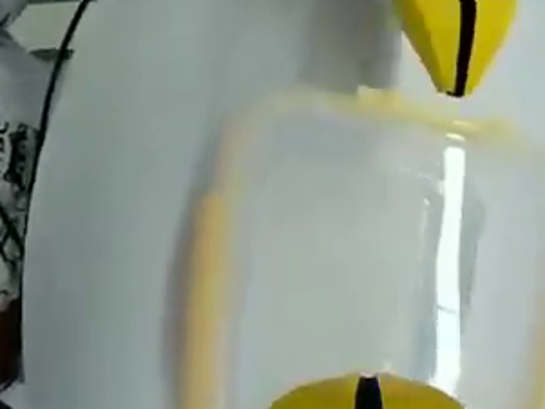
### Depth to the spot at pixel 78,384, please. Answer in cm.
Seen from the camera, the spot at pixel 78,384 lies at a depth of 19cm.

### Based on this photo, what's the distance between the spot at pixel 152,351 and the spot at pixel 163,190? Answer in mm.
The Euclidean distance from the spot at pixel 152,351 to the spot at pixel 163,190 measures 87mm.

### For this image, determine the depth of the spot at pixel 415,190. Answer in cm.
Measured from the camera, the spot at pixel 415,190 is 19cm away.

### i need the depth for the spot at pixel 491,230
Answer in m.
The spot at pixel 491,230 appears at a camera distance of 0.19m.

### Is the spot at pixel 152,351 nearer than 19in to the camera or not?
yes

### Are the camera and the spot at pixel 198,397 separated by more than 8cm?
yes

